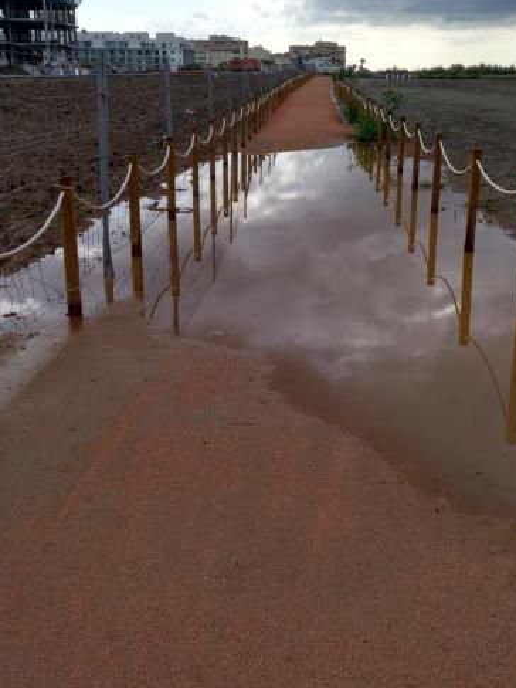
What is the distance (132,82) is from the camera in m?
41.3

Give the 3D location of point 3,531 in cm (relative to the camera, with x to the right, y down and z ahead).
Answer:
(-113, 83, 383)

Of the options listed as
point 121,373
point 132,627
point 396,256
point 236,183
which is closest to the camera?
point 132,627

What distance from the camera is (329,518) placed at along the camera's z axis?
12.7ft

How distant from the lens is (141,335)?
6530 millimetres

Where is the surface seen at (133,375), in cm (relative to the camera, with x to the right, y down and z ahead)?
(-82, 20, 566)

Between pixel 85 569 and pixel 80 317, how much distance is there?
357 cm

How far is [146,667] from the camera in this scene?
9.75 ft

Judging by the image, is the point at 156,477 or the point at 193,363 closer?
the point at 156,477

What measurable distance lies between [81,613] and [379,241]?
24.2 ft

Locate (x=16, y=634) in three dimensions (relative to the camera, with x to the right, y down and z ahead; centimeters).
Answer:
(-88, 106, 316)

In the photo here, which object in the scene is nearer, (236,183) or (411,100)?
(236,183)

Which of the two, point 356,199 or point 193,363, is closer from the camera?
point 193,363

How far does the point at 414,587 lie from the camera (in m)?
3.37

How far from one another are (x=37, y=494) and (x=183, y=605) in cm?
118

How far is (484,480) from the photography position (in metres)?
4.29

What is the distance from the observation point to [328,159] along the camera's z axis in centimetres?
1897

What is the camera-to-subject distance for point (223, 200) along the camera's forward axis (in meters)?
13.0

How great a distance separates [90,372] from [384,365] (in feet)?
6.63

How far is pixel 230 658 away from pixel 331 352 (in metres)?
3.33

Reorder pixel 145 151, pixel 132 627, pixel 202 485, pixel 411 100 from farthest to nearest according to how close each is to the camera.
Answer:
pixel 411 100, pixel 145 151, pixel 202 485, pixel 132 627

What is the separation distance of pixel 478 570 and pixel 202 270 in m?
5.66

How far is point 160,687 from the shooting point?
2.88 metres
